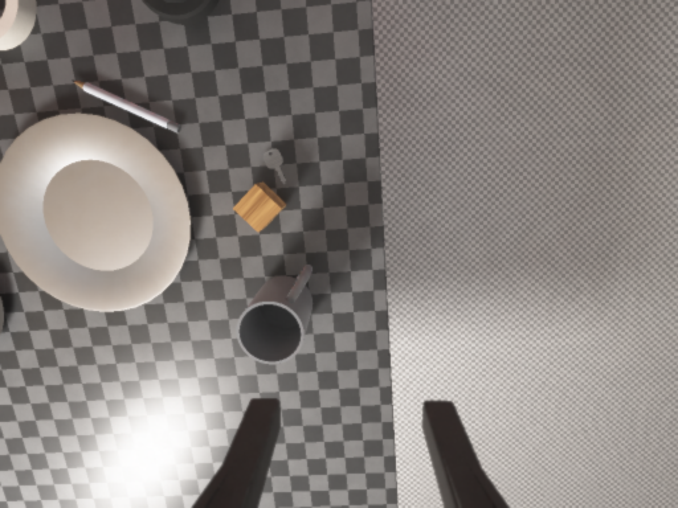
Find the depth of the plate at (93, 212). Answer in inches.
=> 18.6
Find the depth of the cube at (260, 207). Answer in inches.
=> 16.9
Find the depth of the mug at (273, 323). Answer in inches.
=> 19.6
Find the depth of point (241, 226). Answer in inches.
=> 18.7
Find the depth of point (282, 476). Answer in inches.
=> 21.9
Find the depth of the pen at (129, 106). Answer in inches.
=> 17.2
Give me the range from the camera to the key at (274, 162). Answer in inches.
=> 17.8
Depth reading at point (629, 375)? Answer in inches.
=> 45.8
